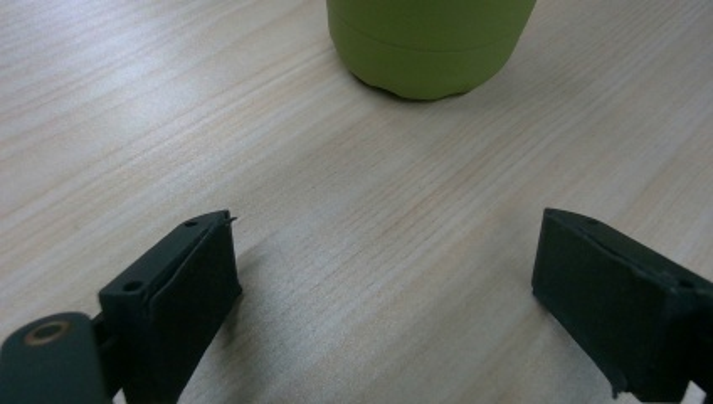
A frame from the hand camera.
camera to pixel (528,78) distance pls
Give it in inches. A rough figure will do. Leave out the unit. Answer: 6
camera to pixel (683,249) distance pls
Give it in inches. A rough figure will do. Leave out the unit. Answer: 4
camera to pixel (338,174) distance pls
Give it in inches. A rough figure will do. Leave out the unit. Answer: 5
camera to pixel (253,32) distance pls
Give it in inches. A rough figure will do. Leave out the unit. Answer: 6
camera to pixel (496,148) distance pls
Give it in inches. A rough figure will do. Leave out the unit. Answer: 5
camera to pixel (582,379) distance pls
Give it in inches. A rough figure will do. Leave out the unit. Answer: 4
